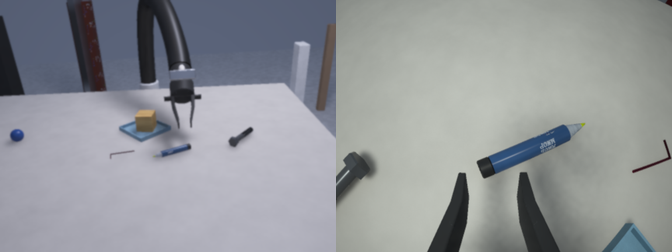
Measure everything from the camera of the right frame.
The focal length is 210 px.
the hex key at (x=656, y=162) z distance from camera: 0.188 meters
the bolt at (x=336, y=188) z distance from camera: 0.143 meters
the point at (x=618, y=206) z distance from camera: 0.172 meters
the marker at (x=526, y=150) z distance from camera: 0.173 meters
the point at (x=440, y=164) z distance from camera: 0.179 meters
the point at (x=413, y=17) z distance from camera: 0.255 meters
